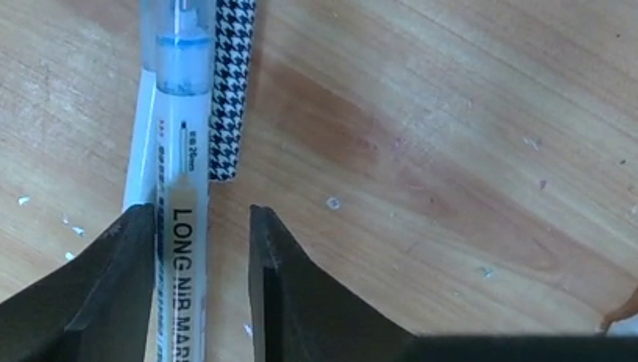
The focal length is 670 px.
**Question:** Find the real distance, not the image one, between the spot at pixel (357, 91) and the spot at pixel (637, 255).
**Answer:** I'd say 7.3 cm.

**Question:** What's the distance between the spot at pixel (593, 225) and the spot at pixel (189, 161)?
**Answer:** It comes to 9.2 cm.

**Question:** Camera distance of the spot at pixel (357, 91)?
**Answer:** That's 14.9 cm.

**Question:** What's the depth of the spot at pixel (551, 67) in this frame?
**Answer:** Around 14.8 cm.

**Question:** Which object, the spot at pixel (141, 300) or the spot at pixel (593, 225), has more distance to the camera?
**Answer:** The spot at pixel (593, 225) is farther.

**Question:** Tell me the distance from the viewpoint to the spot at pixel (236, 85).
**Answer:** Estimated at 14.1 cm.

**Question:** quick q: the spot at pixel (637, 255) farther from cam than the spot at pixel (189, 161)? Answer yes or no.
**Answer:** yes

